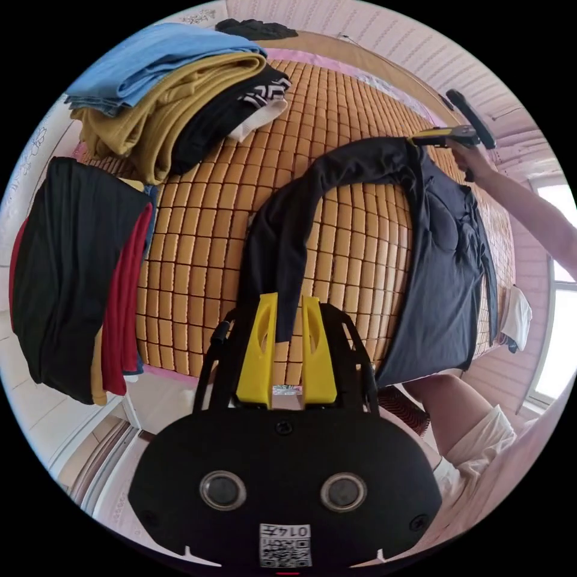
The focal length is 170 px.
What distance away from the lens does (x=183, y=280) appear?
0.728ft

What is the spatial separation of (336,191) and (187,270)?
272 mm

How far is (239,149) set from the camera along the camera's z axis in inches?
8.74

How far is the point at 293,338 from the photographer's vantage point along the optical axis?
0.845ft

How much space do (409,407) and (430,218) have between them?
635mm

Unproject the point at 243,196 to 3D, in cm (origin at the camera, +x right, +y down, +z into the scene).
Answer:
(-7.2, -14.7, 22.9)

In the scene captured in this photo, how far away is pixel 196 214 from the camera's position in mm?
219

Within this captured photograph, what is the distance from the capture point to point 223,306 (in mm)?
234

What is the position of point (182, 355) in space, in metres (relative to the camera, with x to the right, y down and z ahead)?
(-0.173, 0.099, 0.227)

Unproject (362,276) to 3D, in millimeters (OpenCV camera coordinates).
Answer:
(120, -28, 272)

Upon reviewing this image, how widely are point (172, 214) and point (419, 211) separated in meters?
0.462

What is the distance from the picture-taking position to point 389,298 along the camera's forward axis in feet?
0.929

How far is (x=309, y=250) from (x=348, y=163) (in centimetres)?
17.7

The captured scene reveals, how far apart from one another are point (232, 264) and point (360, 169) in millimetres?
279

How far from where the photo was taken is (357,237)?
0.265 m

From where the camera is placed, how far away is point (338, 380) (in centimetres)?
6.7

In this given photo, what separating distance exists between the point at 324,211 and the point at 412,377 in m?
0.403

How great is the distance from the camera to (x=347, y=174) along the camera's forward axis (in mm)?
244

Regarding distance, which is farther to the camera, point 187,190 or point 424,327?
point 424,327

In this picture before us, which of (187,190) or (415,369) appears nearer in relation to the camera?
(187,190)
